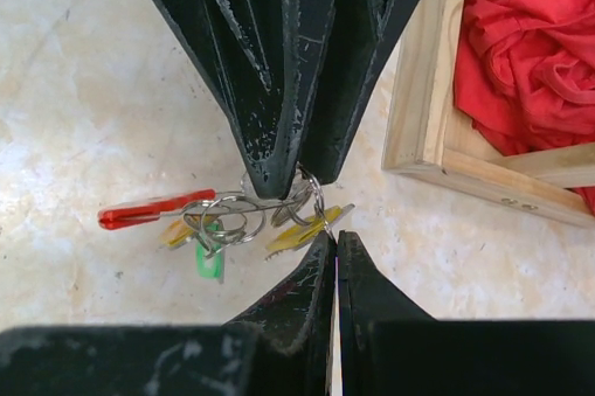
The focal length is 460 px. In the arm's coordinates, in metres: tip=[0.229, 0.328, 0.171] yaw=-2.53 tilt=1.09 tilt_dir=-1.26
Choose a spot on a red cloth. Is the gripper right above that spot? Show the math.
Red cloth: at (568, 50)
Going straight down, the gripper lands at: (218, 240)
Error right in the image ≈ 0.237 m
Error up in the image ≈ 0.145 m
Image right, in the arm's axes = (cos(yaw), sin(yaw)) = (cos(-2.53), sin(-2.53)) = (-0.819, -0.574)
Image up, in the arm's axes = (-sin(yaw), cos(yaw)) = (0.574, -0.819)
Move = error right × image right + error up × image up = 0.237 × (-0.819, -0.574) + 0.145 × (0.574, -0.819) = (-0.111, -0.255) m
Goal = tip + move = (0.229, 0.328) + (-0.111, -0.255) = (0.118, 0.073) m
Distance to move = √((-0.111)² + (-0.255)²) = 0.278 m
Lined up (within 0.02 m)? 0.278 ≥ 0.02, so no
